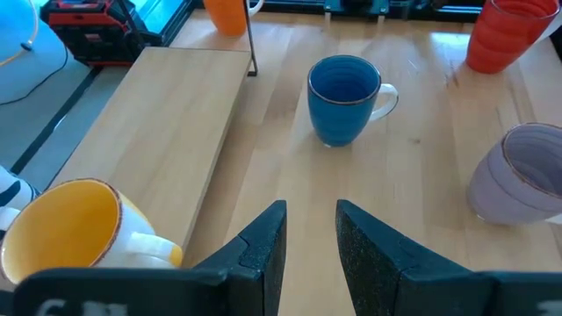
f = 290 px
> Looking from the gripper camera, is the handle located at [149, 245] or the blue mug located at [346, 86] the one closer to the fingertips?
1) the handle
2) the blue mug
1) the handle
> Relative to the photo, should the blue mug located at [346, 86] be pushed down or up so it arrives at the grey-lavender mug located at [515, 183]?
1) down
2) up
1) down
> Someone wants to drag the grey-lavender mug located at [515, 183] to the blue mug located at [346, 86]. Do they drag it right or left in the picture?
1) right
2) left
2) left
